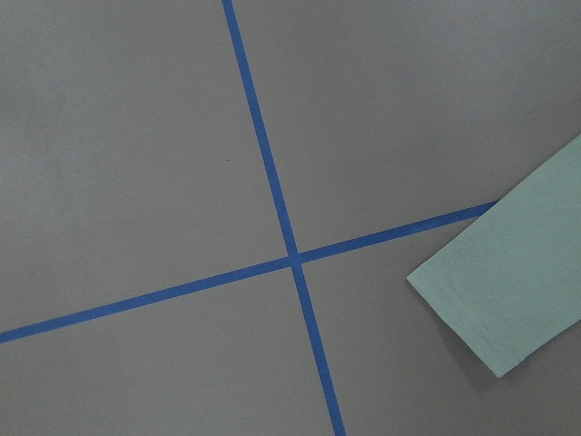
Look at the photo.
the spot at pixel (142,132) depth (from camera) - 43.1 centimeters
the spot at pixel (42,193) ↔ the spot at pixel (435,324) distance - 40.9 centimeters
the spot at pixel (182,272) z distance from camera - 41.2 centimeters
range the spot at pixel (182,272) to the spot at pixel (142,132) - 14.9 centimeters
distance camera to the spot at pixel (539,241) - 39.3 centimeters
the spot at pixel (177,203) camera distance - 42.0 centimeters
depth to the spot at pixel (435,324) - 39.2 centimeters
